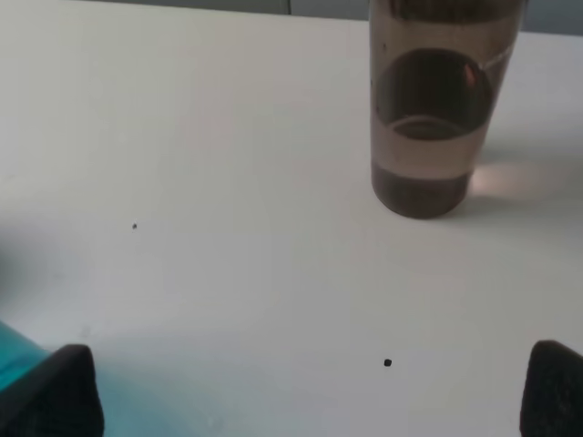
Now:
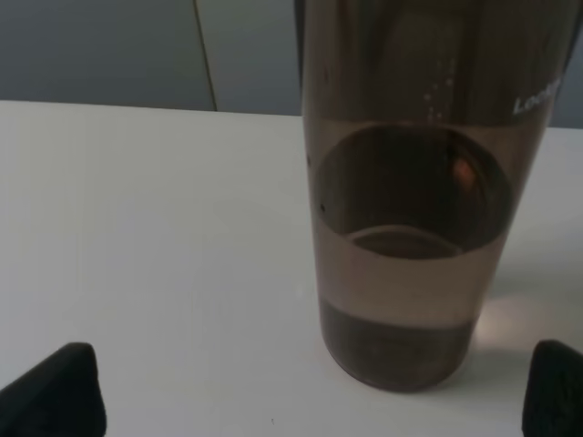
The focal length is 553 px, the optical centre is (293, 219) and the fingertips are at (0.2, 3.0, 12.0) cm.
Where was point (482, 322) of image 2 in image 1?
[478, 177]
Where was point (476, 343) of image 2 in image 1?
[474, 190]
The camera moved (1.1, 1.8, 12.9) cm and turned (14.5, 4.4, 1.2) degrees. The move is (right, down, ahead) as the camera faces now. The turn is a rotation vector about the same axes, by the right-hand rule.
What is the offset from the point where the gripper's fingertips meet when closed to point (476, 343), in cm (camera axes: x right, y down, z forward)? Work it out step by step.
Same point in image 1: (474, 190)
Lens distortion: small
Without the rotation = (474, 190) rotated by (-14.5, -4.4, -1.2) degrees = (431, 327)
Disparity in x = 431 - 476 = -45 px
Pixels from centre = 431 - 293 = 138 px
Depth = (focal length × move right - pixels from centre × move ahead) / disparity = (553 × 1.1 - 138 × 12.9) / (-45) = (608.3 - 1780.2) / (-45) = -1171.9 / (-45) = 26.0 cm
Right of the camera = (x - centre x) × depth / focal length = (476 - 293) × 26.0 / 553 = 8.6 cm
Down from the camera = (y - centre y) × depth / focal length = (343 - 219) × 26.0 / 553 = 5.8 cm
From the fingertips = (right, down, depth) - fingertips = (8.6, 5.8, 26.0) - (0.2, 3.0, 12.0) = (8.4, 2.8, 14.0) cm
Would the fingertips close on that exact spot? no
